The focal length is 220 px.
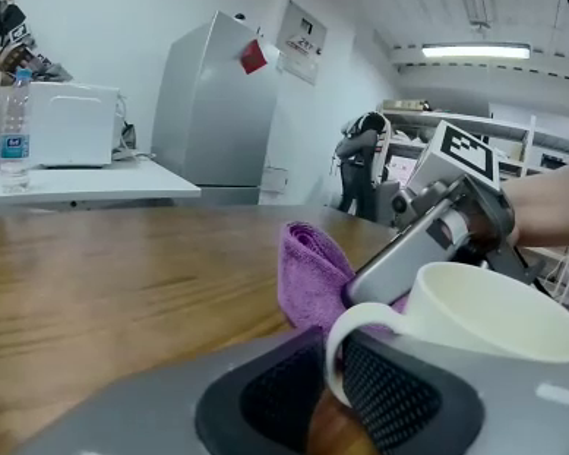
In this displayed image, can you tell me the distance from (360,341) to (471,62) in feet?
14.43

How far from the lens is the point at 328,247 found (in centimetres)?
14.9

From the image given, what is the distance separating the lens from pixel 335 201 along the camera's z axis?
271.2 centimetres

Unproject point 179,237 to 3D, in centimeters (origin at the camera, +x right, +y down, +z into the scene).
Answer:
(-16.1, 1.6, 33.2)

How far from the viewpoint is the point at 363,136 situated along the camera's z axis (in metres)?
1.28

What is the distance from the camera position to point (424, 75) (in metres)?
2.83

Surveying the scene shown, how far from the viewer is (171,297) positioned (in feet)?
0.66

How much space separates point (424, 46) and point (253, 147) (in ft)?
8.46

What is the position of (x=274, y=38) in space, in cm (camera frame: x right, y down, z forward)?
(-14.5, -151.6, 147.1)

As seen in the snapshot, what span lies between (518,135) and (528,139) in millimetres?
189

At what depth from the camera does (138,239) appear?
0.30m

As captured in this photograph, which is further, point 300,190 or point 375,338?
point 300,190

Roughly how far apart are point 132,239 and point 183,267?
0.368 feet

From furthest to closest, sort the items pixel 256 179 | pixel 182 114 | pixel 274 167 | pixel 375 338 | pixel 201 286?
pixel 274 167 > pixel 256 179 > pixel 182 114 > pixel 201 286 > pixel 375 338

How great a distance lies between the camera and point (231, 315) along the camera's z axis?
19.3cm

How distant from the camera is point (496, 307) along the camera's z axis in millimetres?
91

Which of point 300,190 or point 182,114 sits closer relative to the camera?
point 182,114
